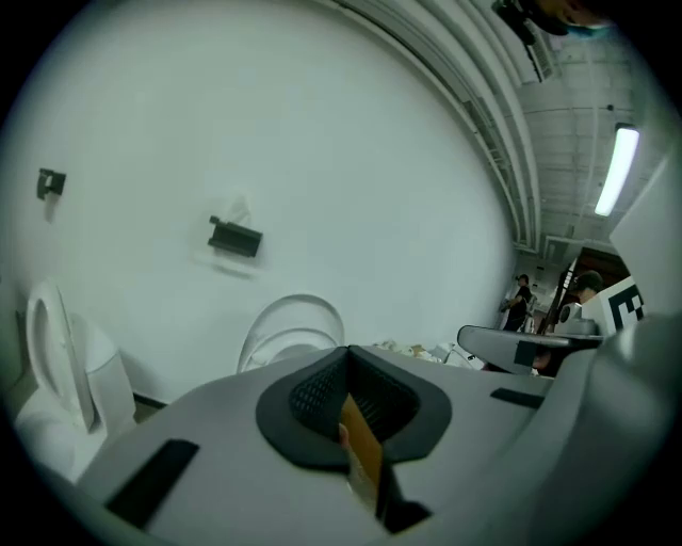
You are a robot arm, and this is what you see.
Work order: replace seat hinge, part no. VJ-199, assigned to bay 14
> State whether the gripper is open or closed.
Closed on something thin
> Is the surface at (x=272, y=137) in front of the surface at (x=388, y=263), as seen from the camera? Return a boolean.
True
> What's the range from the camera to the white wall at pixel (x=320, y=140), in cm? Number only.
51.7
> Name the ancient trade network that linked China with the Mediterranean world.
It was the Silk Road.
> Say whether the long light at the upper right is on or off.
On
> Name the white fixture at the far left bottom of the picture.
A toilet
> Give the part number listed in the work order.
VJ-199
